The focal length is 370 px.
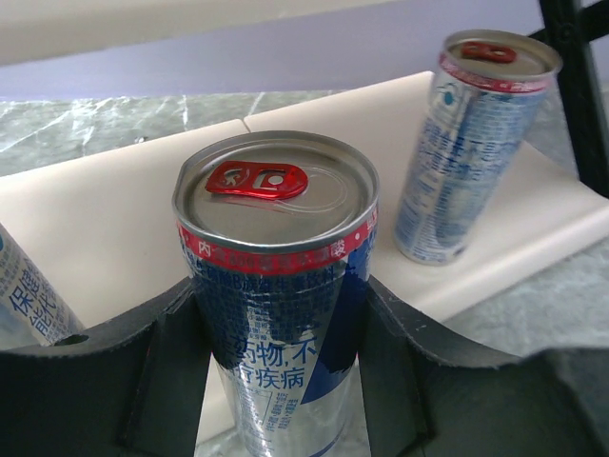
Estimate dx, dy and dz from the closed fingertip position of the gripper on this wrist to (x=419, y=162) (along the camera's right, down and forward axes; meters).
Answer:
(0.071, -0.056, 0.060)

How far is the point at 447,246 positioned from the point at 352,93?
225 mm

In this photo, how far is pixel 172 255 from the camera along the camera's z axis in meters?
0.26

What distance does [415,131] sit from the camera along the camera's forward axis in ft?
1.15

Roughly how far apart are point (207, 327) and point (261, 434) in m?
0.05

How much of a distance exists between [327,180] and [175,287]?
2.39 inches

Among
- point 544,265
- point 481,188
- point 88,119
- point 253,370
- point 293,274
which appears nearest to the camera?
point 293,274

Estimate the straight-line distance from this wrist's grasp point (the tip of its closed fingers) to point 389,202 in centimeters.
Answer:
16.4

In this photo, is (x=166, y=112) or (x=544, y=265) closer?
(x=544, y=265)

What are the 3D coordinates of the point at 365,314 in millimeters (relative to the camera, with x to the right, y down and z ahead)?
(19, 25, 112)

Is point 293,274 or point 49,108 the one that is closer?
point 293,274

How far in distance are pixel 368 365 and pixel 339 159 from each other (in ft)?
0.20

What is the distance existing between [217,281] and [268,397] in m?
0.05

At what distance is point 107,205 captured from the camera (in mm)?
284

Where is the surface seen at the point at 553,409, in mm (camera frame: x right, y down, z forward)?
(24, 17, 35)

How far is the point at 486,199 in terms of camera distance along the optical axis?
211 millimetres

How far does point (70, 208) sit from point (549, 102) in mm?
515

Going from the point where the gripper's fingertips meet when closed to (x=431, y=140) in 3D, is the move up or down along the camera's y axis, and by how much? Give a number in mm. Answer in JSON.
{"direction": "up", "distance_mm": 65}

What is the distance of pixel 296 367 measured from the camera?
0.10m

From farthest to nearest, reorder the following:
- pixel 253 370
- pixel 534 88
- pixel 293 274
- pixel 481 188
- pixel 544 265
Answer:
pixel 544 265, pixel 481 188, pixel 534 88, pixel 253 370, pixel 293 274

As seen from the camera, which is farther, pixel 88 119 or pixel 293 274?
pixel 88 119

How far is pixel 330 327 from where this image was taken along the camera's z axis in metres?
0.10

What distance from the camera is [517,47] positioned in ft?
0.57

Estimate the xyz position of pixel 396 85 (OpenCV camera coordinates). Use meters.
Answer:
(0.102, -0.160, 0.407)

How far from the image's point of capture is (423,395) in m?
0.06

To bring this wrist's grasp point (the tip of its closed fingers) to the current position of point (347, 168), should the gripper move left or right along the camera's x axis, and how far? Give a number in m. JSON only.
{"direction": "right", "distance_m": 0.018}

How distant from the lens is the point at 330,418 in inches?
5.43
